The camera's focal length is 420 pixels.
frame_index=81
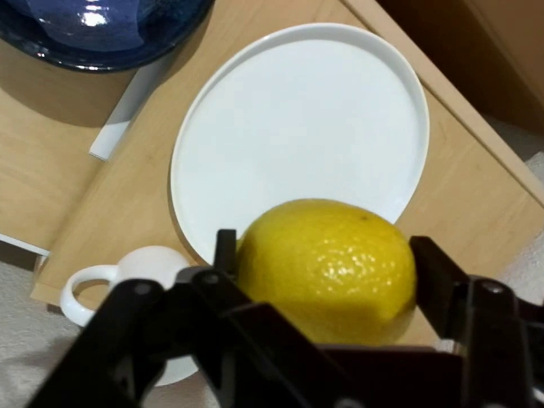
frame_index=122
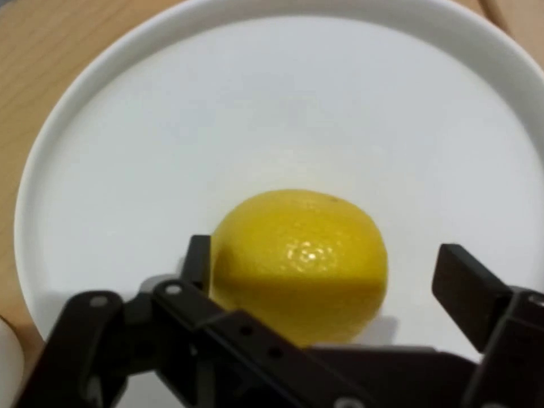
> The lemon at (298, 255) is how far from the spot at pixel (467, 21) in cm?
Estimated: 10.4cm.
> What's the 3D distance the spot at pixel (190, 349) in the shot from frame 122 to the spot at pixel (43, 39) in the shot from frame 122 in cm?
Looks like 14.3cm.
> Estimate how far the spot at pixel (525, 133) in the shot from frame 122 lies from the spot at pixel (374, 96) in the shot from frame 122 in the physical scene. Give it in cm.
Close to 6.4cm.
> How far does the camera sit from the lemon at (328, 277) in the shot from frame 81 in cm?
It's roughly 14.0cm from the lens.
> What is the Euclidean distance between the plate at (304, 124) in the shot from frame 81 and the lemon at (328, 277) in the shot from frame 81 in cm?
About 27.3cm.
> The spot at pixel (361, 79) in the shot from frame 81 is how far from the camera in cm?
It's roughly 38.6cm from the lens.
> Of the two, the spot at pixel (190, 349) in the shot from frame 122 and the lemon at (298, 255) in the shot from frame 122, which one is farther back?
The farther one is the lemon at (298, 255) in the shot from frame 122.
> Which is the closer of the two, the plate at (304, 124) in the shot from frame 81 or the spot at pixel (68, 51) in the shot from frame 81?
I'd say the spot at pixel (68, 51) in the shot from frame 81.
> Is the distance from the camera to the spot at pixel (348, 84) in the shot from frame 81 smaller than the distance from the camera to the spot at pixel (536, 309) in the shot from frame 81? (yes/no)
No
